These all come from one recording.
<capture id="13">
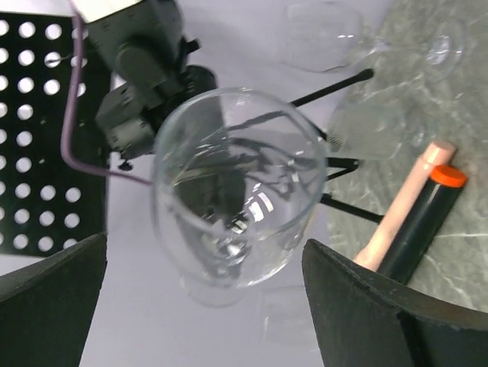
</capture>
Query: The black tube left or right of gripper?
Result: right
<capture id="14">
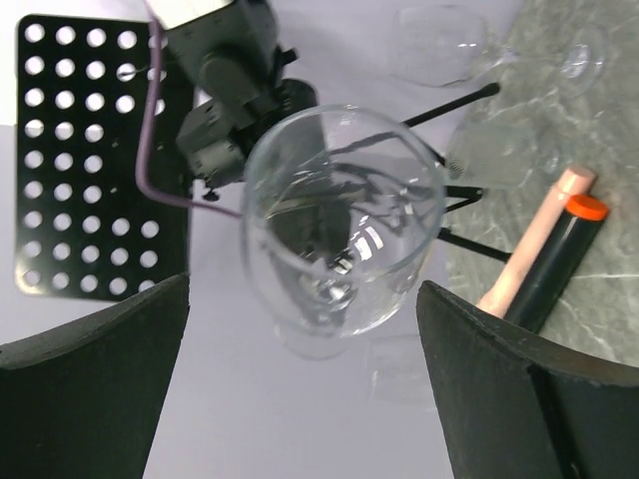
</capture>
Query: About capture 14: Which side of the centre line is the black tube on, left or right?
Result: right
